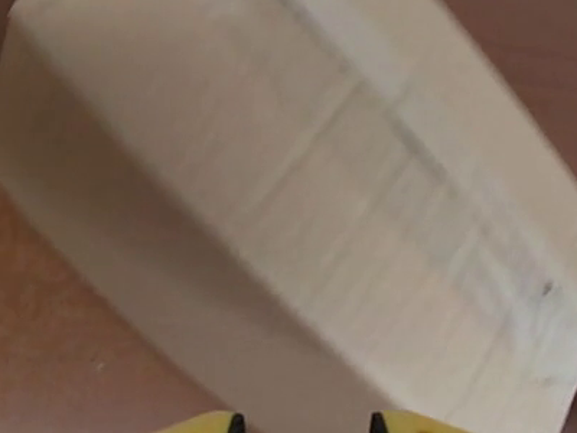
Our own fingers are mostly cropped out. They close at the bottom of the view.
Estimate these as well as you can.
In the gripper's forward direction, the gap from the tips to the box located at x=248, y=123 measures 3.6in.
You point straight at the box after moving 0.8in left and 0.3in up.
